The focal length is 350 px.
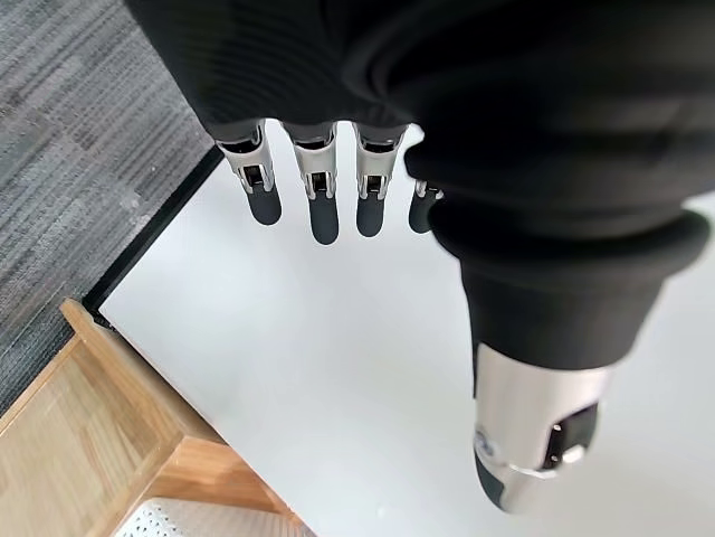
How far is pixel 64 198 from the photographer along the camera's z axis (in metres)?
0.509

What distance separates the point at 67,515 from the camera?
350mm

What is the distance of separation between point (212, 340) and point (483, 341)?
1.419ft

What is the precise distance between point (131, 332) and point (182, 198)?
0.785ft

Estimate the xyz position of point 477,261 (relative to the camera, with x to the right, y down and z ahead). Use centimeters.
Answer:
(2.0, -0.5, 6.2)

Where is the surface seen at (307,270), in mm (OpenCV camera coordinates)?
(-74, -24, 446)

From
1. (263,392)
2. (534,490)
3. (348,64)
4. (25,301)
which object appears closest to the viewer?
(348,64)

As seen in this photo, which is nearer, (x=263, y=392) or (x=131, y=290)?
(x=263, y=392)

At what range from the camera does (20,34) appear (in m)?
0.429

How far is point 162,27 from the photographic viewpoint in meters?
0.064

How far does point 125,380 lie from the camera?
0.403 meters

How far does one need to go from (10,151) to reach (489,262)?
652 mm

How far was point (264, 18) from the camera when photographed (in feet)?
0.195

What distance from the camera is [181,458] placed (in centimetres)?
34.0

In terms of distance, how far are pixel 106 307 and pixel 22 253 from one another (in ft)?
0.417

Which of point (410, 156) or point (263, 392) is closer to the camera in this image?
point (410, 156)

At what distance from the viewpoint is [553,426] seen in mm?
72

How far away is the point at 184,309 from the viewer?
48.4 centimetres

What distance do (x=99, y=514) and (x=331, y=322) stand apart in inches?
11.37

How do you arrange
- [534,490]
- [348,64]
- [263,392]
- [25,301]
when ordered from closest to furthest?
[348,64] → [534,490] → [263,392] → [25,301]

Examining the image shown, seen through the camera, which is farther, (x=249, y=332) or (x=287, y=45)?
(x=249, y=332)

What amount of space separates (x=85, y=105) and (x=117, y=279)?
0.828 ft

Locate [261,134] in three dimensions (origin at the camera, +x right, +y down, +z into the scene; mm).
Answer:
(-36, -54, 123)
